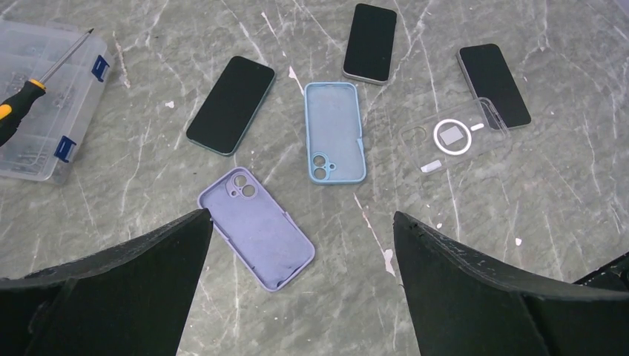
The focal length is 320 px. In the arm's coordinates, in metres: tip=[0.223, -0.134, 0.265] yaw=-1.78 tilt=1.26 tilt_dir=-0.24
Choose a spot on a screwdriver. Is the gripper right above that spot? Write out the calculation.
Screwdriver: pixel (30, 92)
Spot straight below the gripper: (290, 270)
Error right in the image ≈ -0.310 m
Error up in the image ≈ 0.187 m
Image right, in the arm's axes = (cos(yaw), sin(yaw)) = (cos(-1.78), sin(-1.78)) = (-0.208, -0.978)
Image up, in the arm's axes = (-sin(yaw), cos(yaw)) = (0.978, -0.208)
Move = error right * image right + error up * image up = -0.310 * (-0.208, -0.978) + 0.187 * (0.978, -0.208) = (0.247, 0.264) m
New position = tip + move = (0.223, -0.134) + (0.247, 0.264) = (0.470, 0.130) m
Length of the move = sqrt(0.247^2 + 0.264^2) = 0.362 m
Lined up (within 0.02 m)? 0.362 >= 0.02, so no
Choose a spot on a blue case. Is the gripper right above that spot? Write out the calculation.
Blue case: pixel (336, 132)
Spot straight below the gripper: (290, 270)
Error right in the image ≈ 0.057 m
Error up in the image ≈ 0.185 m
Image right, in the arm's axes = (cos(yaw), sin(yaw)) = (cos(-1.78), sin(-1.78)) = (-0.208, -0.978)
Image up, in the arm's axes = (-sin(yaw), cos(yaw)) = (0.978, -0.208)
Move = error right * image right + error up * image up = 0.057 * (-0.208, -0.978) + 0.185 * (0.978, -0.208) = (0.169, -0.094) m
New position = tip + move = (0.223, -0.134) + (0.169, -0.094) = (0.392, -0.228) m
Length of the move = sqrt(0.169^2 + (-0.094)^2) = 0.193 m
Lined up (within 0.02 m)? 0.193 >= 0.02, so no
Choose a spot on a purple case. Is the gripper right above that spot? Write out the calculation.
Purple case: pixel (256, 226)
Spot straight below the gripper: (290, 270)
Error right in the image ≈ -0.044 m
Error up in the image ≈ 0.051 m
Image right, in the arm's axes = (cos(yaw), sin(yaw)) = (cos(-1.78), sin(-1.78)) = (-0.208, -0.978)
Image up, in the arm's axes = (-sin(yaw), cos(yaw)) = (0.978, -0.208)
Move = error right * image right + error up * image up = -0.044 * (-0.208, -0.978) + 0.051 * (0.978, -0.208) = (0.059, 0.032) m
New position = tip + move = (0.223, -0.134) + (0.059, 0.032) = (0.282, -0.102) m
Length of the move = sqrt(0.059^2 + 0.032^2) = 0.067 m
Lined up (within 0.02 m)? 0.067 >= 0.02, so no
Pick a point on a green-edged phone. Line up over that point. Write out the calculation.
Green-edged phone: pixel (231, 104)
Spot straight below the gripper: (290, 270)
Error right in the image ≈ -0.089 m
Error up in the image ≈ 0.217 m
Image right, in the arm's axes = (cos(yaw), sin(yaw)) = (cos(-1.78), sin(-1.78)) = (-0.208, -0.978)
Image up, in the arm's axes = (-sin(yaw), cos(yaw)) = (0.978, -0.208)
Move = error right * image right + error up * image up = -0.089 * (-0.208, -0.978) + 0.217 * (0.978, -0.208) = (0.231, 0.042) m
New position = tip + move = (0.223, -0.134) + (0.231, 0.042) = (0.454, -0.092) m
Length of the move = sqrt(0.231^2 + 0.042^2) = 0.235 m
Lined up to begin with (within 0.02 m)? 0.235 >= 0.02, so no
